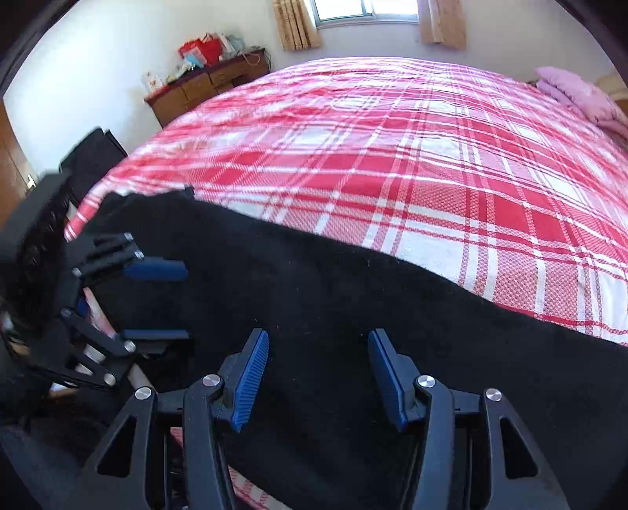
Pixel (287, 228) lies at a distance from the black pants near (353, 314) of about nine centimetres.
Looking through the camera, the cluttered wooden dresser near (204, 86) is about one hundred thirty-nine centimetres away.
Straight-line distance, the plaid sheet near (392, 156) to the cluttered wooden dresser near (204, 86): two hundred eight centimetres.
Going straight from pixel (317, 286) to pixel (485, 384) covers eleven centimetres.
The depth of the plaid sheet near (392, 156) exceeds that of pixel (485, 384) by thirteen centimetres.
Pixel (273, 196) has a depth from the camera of twenty-two centimetres.
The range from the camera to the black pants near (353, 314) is thirteen centimetres.
